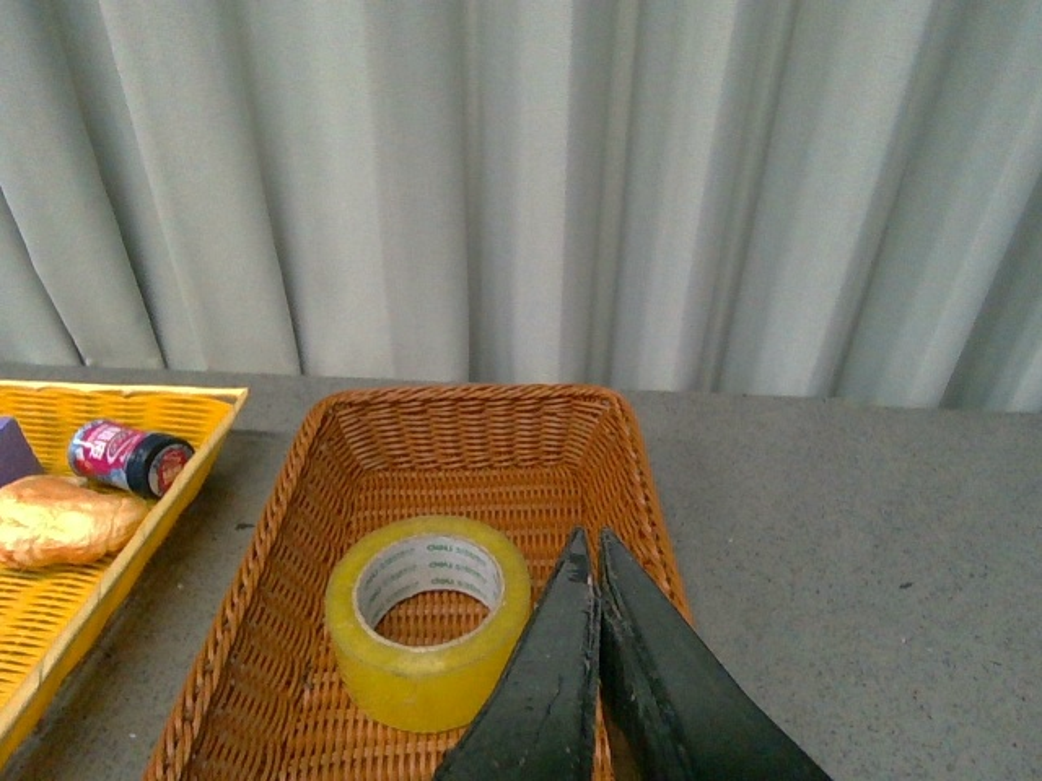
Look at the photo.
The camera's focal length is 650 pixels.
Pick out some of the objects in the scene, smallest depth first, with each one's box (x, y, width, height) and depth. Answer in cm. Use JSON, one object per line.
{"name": "yellow tape roll", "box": [326, 516, 205, 216], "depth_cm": 31.3}
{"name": "brown wicker basket", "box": [145, 386, 544, 395], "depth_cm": 32.8}
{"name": "yellow plastic basket", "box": [0, 381, 247, 387], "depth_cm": 39.7}
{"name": "bread loaf", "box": [0, 475, 150, 93], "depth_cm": 40.8}
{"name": "dark soda can", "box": [67, 420, 127, 80], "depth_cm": 45.9}
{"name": "purple box", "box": [0, 417, 44, 69], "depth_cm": 47.5}

